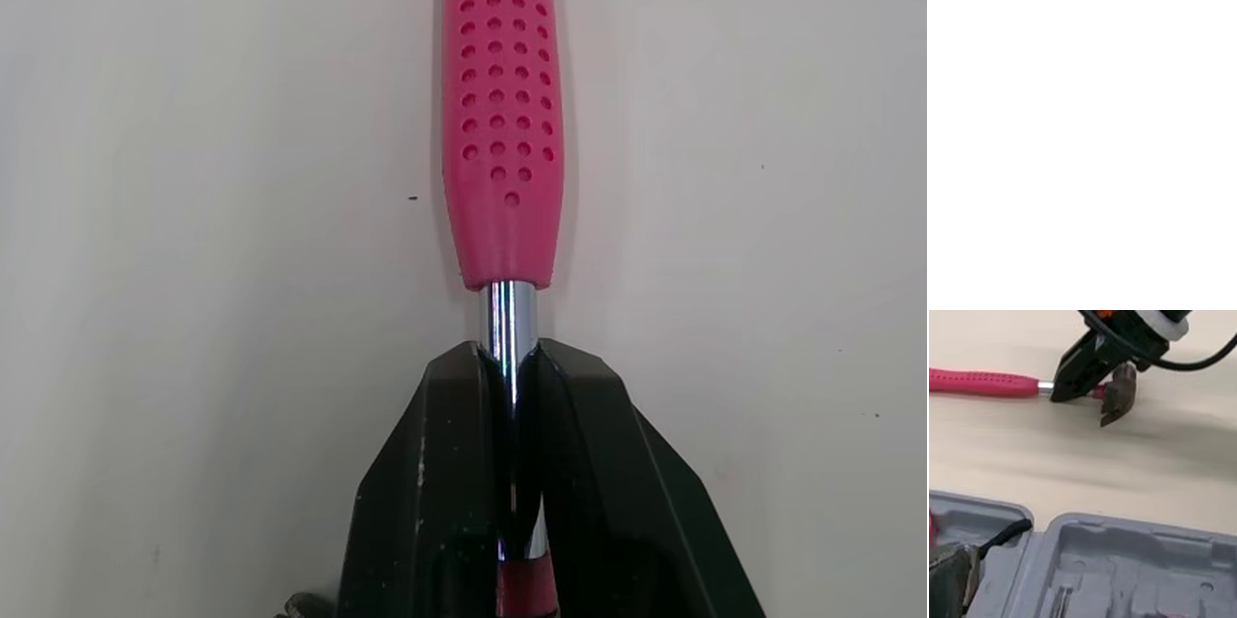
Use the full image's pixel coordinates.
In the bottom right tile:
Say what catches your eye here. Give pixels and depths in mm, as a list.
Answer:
- case [1230,594]: 296 mm

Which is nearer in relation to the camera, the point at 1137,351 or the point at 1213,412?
the point at 1137,351

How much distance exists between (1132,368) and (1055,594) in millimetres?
230

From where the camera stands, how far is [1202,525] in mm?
350

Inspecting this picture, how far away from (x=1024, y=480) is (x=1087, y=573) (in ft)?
0.355

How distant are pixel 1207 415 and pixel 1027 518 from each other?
203mm

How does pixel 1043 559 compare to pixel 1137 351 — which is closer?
pixel 1043 559

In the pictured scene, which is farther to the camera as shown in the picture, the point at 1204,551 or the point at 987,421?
the point at 987,421

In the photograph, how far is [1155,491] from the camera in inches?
14.79

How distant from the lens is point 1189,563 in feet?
1.020

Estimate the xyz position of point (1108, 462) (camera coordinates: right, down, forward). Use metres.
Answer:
(0.018, 0.000, 0.399)

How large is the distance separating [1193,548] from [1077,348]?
195mm

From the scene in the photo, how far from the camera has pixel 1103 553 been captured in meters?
0.317

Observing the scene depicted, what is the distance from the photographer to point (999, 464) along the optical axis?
393 millimetres

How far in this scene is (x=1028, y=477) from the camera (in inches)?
15.04

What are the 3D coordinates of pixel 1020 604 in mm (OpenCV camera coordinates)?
(-29, 66, 270)

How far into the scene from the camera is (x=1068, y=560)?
1.015 ft

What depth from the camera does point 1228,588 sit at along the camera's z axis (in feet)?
0.985
